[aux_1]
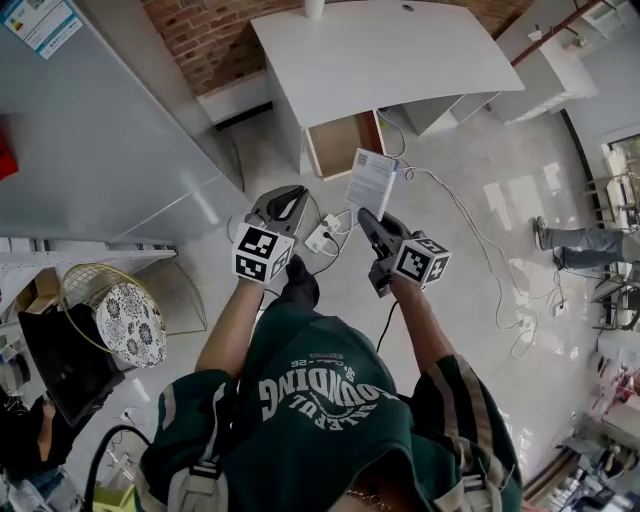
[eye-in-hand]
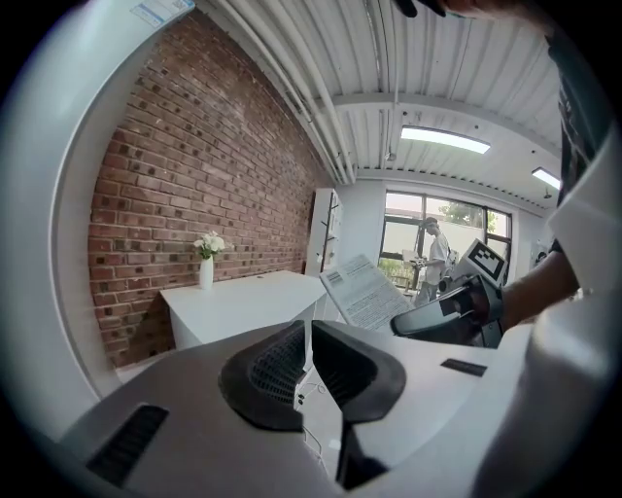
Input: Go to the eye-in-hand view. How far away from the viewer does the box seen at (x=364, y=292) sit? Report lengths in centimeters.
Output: 19.3 cm.
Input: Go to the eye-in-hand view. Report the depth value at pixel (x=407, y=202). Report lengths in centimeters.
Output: 289.1 cm.
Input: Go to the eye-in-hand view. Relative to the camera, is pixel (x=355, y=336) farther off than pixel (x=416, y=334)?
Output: No.
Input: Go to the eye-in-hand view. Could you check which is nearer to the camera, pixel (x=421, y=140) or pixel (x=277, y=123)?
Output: Pixel (x=277, y=123).
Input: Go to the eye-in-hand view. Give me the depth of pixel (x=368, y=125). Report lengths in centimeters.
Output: 165.1 cm.
